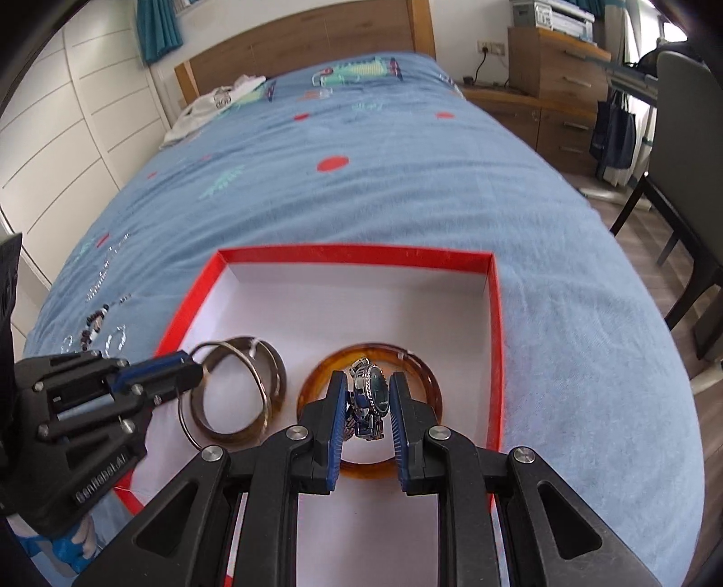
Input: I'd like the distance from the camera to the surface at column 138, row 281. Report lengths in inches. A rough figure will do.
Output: roughly 10 in
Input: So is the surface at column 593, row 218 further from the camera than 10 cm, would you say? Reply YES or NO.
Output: YES
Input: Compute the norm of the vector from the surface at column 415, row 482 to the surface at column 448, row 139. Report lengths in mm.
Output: roughly 434 mm
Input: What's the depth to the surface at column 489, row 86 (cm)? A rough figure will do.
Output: roughly 104 cm
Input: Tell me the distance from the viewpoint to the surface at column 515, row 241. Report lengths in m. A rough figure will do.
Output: roughly 0.20 m
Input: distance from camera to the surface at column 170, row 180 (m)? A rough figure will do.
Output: roughly 0.48 m
